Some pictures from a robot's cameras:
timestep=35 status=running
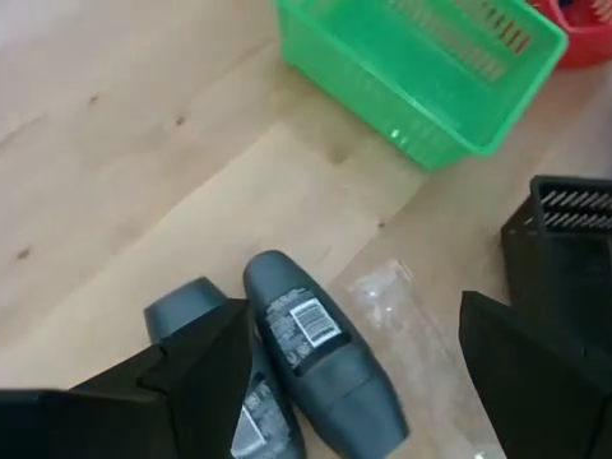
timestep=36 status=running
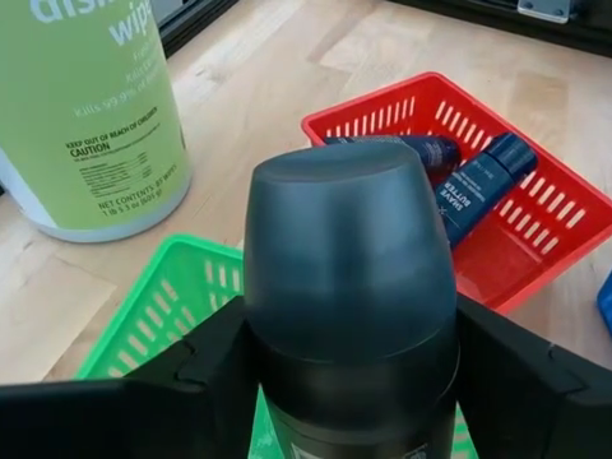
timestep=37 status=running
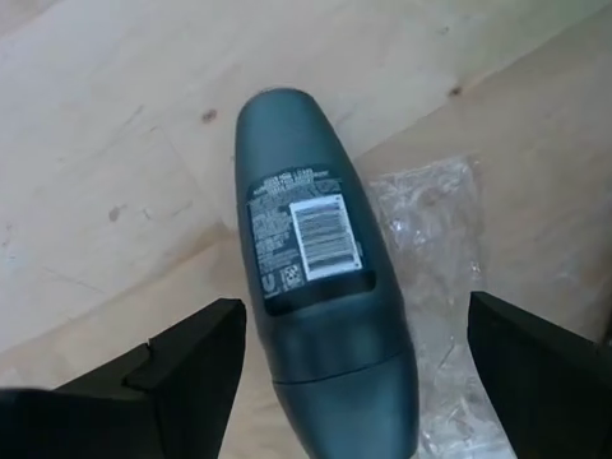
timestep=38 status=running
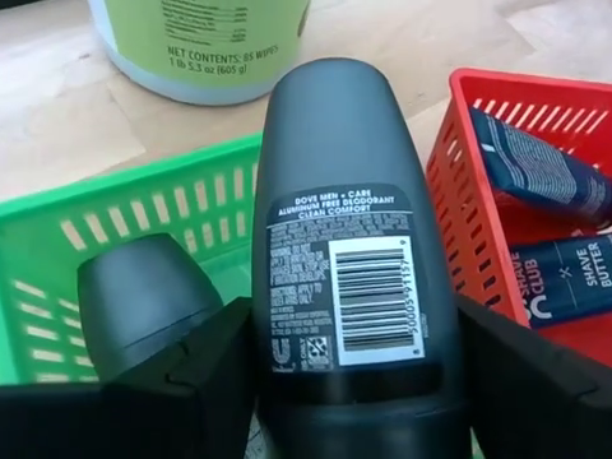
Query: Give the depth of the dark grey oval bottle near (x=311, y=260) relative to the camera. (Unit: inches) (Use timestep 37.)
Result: Around 4.3 inches
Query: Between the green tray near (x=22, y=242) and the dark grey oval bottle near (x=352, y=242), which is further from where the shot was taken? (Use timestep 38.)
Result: The green tray
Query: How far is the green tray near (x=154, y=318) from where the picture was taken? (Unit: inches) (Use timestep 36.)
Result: Around 7.5 inches
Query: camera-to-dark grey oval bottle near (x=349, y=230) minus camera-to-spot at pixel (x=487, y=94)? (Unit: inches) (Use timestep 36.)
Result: Around -12.8 inches
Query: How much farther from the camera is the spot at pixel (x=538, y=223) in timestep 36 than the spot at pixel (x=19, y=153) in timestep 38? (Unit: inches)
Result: 2.7 inches
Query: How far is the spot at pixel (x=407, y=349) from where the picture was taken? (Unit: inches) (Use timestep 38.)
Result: Around 3.0 inches
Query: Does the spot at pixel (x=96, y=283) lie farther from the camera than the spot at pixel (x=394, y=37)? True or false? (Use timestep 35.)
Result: False
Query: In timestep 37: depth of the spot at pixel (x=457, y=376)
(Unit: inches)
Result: Around 6.2 inches
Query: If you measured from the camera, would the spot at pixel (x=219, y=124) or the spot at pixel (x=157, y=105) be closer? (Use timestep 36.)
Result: The spot at pixel (x=157, y=105)
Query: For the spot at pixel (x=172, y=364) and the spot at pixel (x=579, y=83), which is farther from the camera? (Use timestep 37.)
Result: The spot at pixel (x=579, y=83)
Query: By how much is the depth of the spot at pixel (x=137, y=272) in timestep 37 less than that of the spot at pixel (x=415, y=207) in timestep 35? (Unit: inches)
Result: 4.5 inches
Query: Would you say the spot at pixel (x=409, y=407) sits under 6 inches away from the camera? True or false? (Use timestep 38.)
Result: True
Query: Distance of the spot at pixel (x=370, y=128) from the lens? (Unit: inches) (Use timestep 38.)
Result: Around 3.8 inches
